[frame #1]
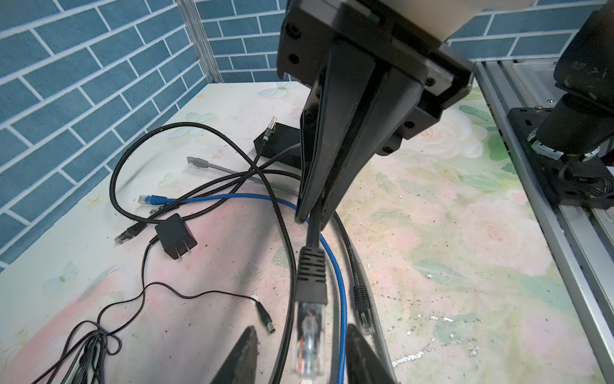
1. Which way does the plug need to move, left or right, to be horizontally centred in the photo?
Right
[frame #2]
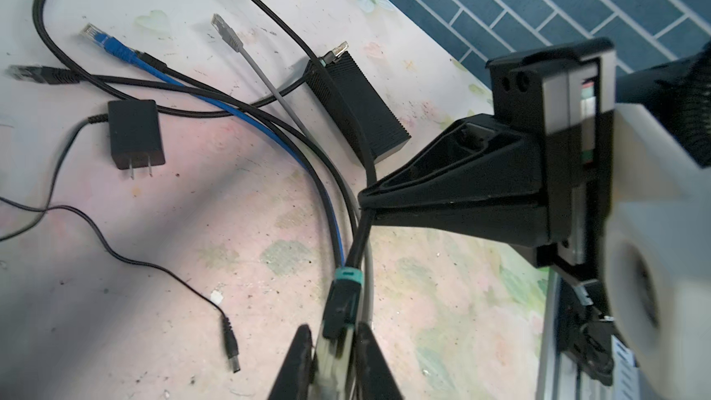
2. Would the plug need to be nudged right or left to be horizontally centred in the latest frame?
Right
